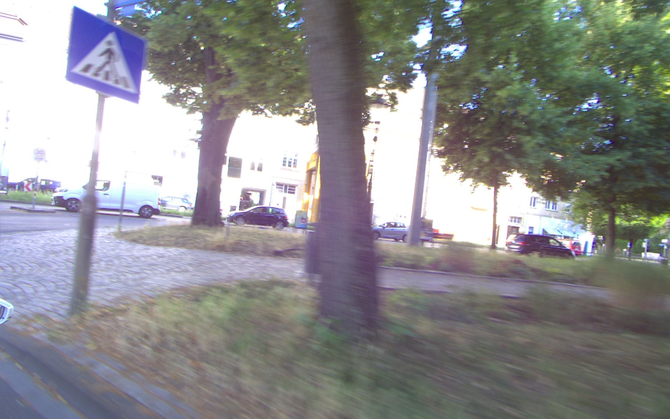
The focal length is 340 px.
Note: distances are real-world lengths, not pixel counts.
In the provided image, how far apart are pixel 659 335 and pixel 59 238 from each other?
11336mm

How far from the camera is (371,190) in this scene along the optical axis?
3081 mm

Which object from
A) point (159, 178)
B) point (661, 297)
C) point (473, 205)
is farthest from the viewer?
point (473, 205)

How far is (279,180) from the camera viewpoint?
126 ft

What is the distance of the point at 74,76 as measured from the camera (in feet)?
11.2

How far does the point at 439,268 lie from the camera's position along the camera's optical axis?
8172 millimetres

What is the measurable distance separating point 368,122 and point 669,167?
20.5 m

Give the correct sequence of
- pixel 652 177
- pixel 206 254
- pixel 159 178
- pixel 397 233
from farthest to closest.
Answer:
pixel 159 178, pixel 397 233, pixel 652 177, pixel 206 254

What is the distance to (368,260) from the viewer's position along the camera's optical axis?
3.00 m

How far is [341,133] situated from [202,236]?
285 inches

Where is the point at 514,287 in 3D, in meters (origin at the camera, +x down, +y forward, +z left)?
(1.31, 6.89, -3.56)

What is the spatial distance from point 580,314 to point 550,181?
1077 cm

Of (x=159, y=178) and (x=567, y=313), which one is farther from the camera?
(x=159, y=178)

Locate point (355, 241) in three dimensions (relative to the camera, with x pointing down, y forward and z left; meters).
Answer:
(0.19, 2.99, -0.17)

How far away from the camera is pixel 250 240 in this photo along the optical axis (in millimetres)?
9040

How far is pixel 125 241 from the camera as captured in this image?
830 cm

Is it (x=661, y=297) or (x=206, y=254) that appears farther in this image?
(x=206, y=254)

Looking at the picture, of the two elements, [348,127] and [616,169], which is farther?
[616,169]

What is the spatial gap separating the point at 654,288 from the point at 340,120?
15.1ft

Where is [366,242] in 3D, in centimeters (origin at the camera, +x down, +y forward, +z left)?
(20, 297, -26)

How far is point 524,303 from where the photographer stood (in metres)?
4.88

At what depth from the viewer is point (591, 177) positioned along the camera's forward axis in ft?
38.4

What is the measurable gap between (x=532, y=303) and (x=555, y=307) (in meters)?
0.27
